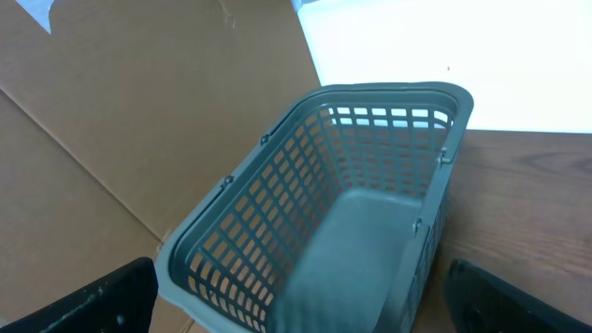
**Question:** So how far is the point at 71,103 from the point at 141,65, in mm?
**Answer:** roughly 117 millimeters

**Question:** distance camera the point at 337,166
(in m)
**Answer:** roughly 0.663 meters

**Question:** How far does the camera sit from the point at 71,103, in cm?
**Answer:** roughly 40.9 centimeters

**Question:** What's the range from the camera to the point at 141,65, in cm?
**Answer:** roughly 47.5 centimeters

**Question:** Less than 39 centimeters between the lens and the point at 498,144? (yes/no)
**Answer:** no

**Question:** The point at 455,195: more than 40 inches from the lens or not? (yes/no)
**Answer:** no

